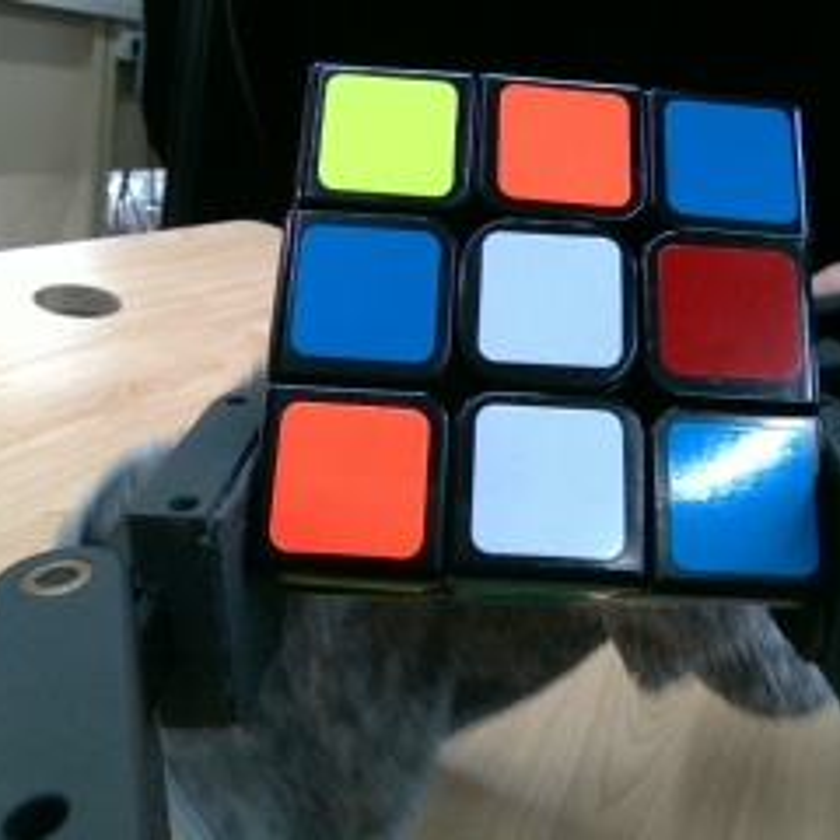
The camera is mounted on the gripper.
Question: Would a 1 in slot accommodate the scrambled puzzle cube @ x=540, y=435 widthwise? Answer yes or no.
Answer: no

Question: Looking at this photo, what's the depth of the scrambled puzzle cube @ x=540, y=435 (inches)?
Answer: 3.3 in.

